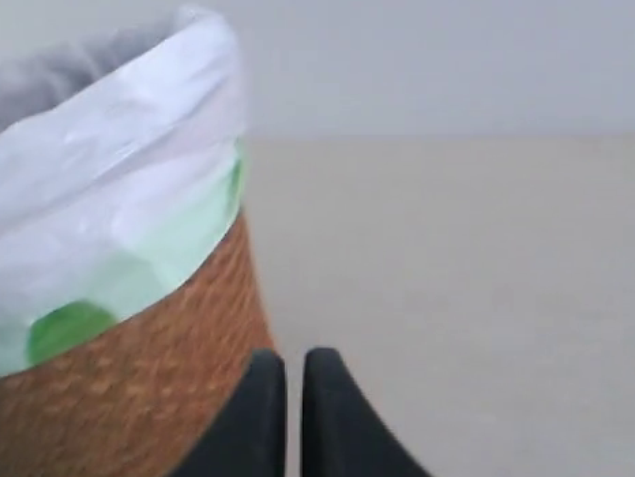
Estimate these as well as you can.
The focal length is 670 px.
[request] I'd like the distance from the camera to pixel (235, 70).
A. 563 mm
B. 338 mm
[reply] B
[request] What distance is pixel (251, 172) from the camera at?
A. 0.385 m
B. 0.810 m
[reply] B
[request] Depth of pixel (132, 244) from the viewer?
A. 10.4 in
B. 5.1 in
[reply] A
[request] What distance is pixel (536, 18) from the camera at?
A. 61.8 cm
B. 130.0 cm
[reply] A
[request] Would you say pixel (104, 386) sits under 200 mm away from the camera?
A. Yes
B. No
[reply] B
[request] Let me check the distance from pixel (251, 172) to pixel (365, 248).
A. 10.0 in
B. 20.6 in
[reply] A
